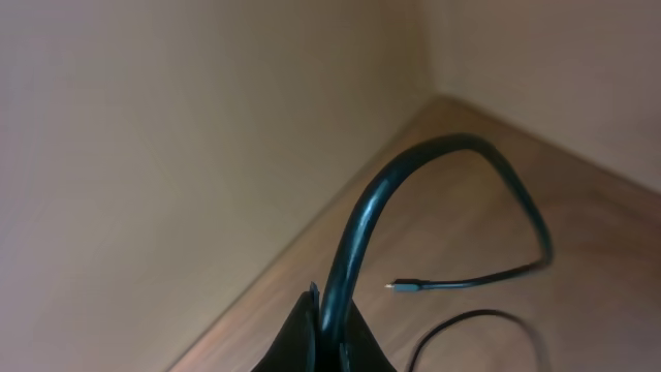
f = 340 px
Q1. Is the surface at (90, 92) more in the foreground than the surface at (291, 316)?
A1. No.

Q2. Is the surface at (20, 98) more in the foreground than the surface at (336, 197)?
A2. Yes.

Q3. depth of the surface at (270, 253)
(in centimetres) Round it. Digits only.
A3. 59

Q4. So is the surface at (283, 257) further from the camera than 100 cm, would you say?
A4. No.

Q5. What's the distance from my viewpoint to the surface at (244, 271) in centimetres? Round it. Digits only.
A5. 57

Q6. I want to know how far the surface at (336, 197) is from the surface at (244, 271). (in centimetres) Round it. Digits only.
A6. 20

Q7. How far are the surface at (270, 253) and the surface at (90, 92) from each other in centimetres? Round it. Digits only.
A7. 37

